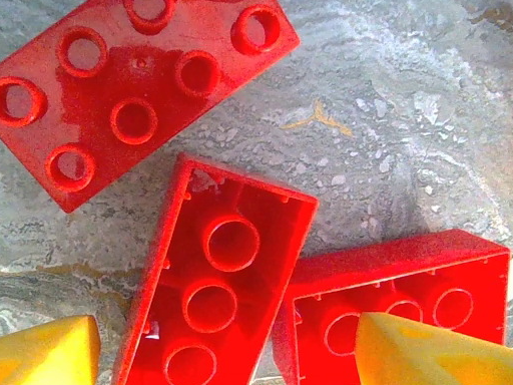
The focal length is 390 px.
| the red lego located at x=85, y=100 vs the small red plastic brick located at x=231, y=231 closer to fingers | small red plastic brick |
